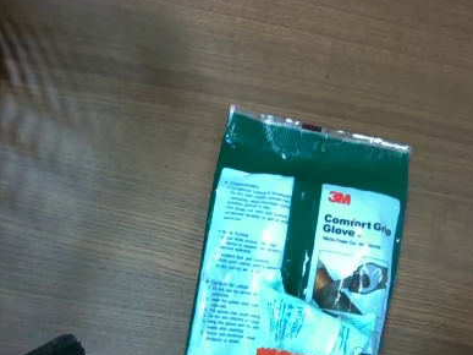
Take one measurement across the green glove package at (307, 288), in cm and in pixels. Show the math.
Real size ≈ 12.6 cm
Endpoints: (200, 270), (387, 302)
Size in the image = sqrt((387 - 200)^2 + (302 - 270)^2) = 190 px
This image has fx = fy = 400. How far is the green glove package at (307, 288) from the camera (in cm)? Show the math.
Distance = focal length * real size / size in the image = 400 * 12.6 / 190 = 26.5 cm
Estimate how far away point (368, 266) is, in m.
0.27
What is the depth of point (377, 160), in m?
0.29
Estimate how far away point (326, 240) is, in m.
0.27
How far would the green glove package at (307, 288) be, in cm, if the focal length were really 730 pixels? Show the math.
Distance = focal length * real size / size in the image = 730 * 12.6 / 190 = 48.4 cm
